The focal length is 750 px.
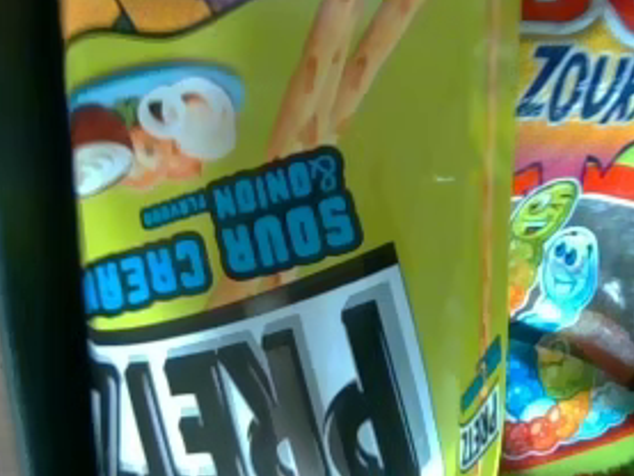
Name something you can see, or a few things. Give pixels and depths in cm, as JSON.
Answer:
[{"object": "green-yellow pretzel packet", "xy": [262, 284], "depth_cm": 12.2}, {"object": "gummy packet", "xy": [593, 236], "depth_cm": 16.7}]

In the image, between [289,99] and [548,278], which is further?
[548,278]

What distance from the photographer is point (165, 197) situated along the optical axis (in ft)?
0.414

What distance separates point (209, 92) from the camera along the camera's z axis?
0.123 metres

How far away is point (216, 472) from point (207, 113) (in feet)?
0.195

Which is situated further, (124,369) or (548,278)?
(548,278)

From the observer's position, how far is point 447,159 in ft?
0.392

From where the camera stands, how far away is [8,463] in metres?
0.206

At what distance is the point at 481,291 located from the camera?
12.4 centimetres

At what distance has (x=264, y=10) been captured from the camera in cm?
12.0

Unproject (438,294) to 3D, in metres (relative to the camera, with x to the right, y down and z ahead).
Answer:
(0.020, 0.009, 0.120)

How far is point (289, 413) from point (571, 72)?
0.085 metres

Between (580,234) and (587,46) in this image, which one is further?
(580,234)

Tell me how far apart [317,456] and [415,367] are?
2.2 centimetres

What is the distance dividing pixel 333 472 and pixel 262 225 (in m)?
0.042

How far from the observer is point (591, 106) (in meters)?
0.149

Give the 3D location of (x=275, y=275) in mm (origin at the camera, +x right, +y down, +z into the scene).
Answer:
(-6, 6, 122)

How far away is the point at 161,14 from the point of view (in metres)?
0.125
